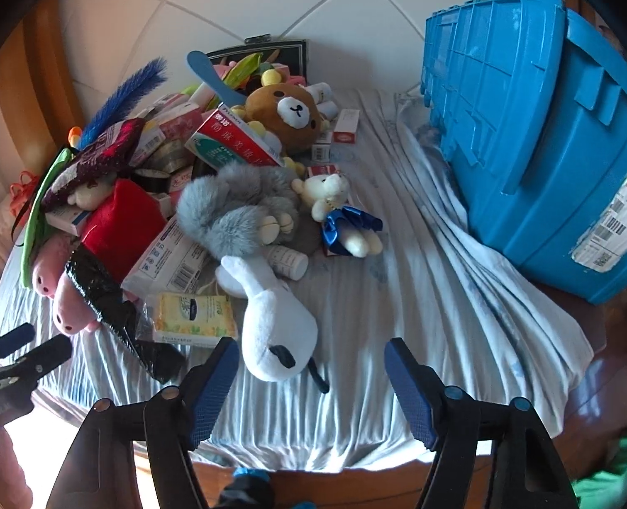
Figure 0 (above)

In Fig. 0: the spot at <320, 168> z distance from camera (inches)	14.0
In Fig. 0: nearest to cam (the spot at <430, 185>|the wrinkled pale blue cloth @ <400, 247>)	wrinkled pale blue cloth @ <400, 247>
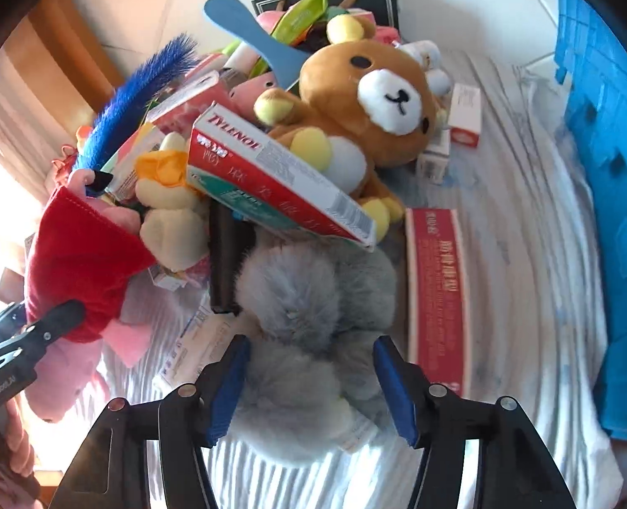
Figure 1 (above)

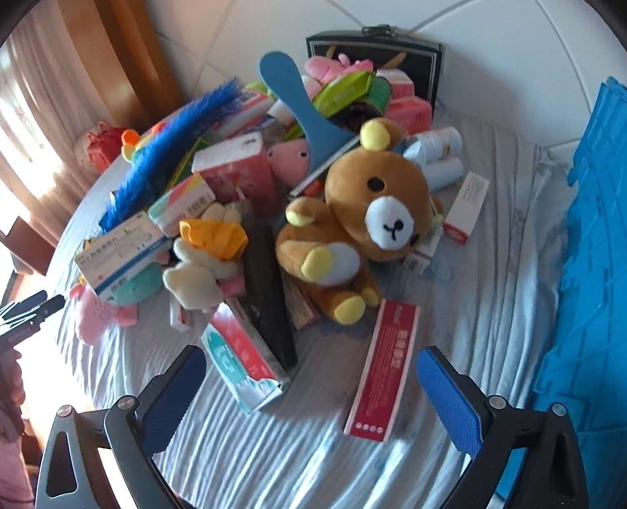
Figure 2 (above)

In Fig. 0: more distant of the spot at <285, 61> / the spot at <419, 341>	spot at <285, 61>
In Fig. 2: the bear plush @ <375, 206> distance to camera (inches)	8.0
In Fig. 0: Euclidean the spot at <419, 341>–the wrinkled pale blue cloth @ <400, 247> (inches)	4.5
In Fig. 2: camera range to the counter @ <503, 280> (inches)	9.9
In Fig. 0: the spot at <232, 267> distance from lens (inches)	9.0
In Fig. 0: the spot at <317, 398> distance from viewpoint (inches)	7.5
